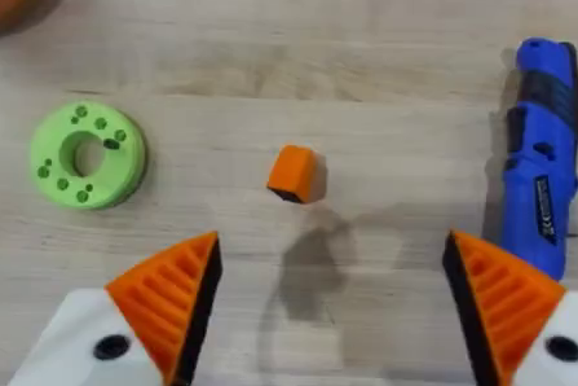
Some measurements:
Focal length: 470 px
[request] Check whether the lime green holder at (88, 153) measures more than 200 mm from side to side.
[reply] nope
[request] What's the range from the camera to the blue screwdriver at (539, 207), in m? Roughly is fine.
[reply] 0.34 m
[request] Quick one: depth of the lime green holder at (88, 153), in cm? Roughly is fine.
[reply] 40 cm
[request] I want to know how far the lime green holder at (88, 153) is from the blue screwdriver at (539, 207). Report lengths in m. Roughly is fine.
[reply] 0.36 m
